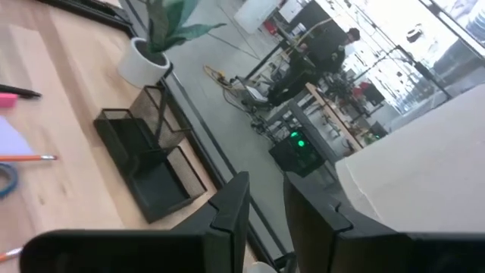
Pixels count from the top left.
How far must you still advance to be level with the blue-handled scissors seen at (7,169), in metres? 0.162 m forward.
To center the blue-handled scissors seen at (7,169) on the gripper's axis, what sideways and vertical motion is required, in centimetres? You'd move 29.1 cm to the left and 8.2 cm down.
